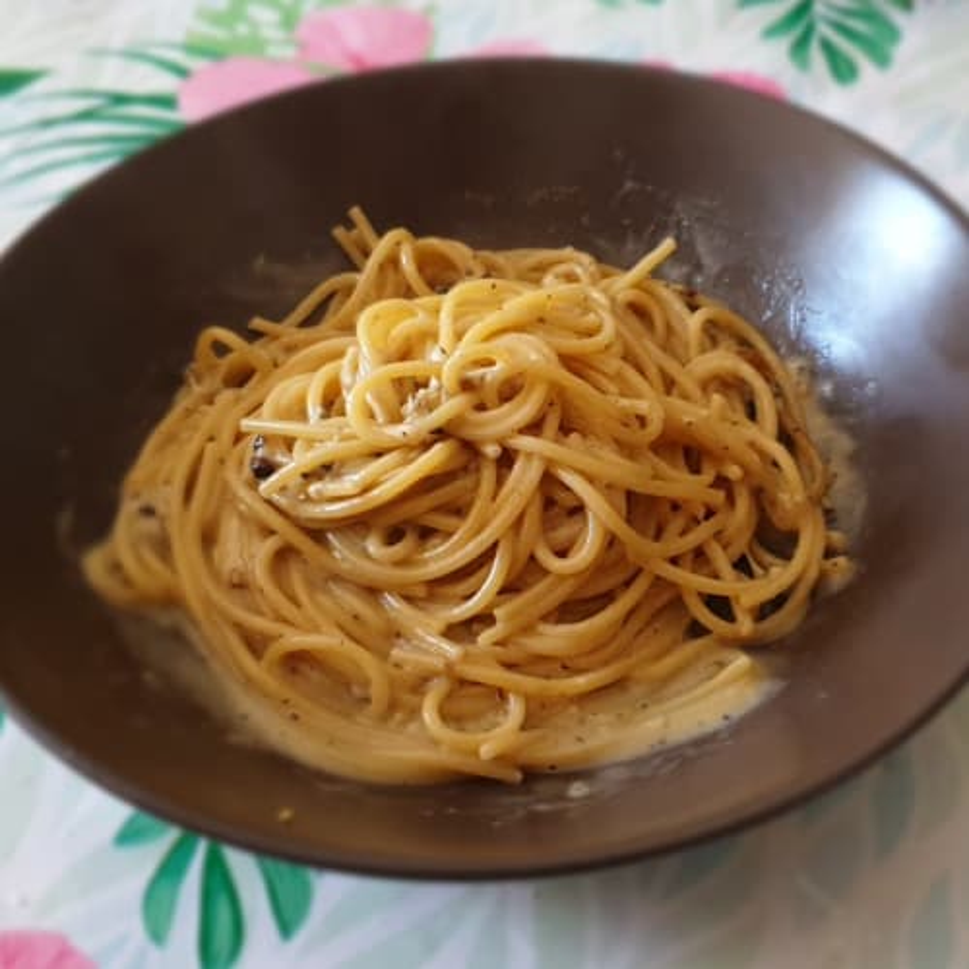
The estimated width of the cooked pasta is 14.5 centimetres.
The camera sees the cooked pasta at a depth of 37.4 centimetres.
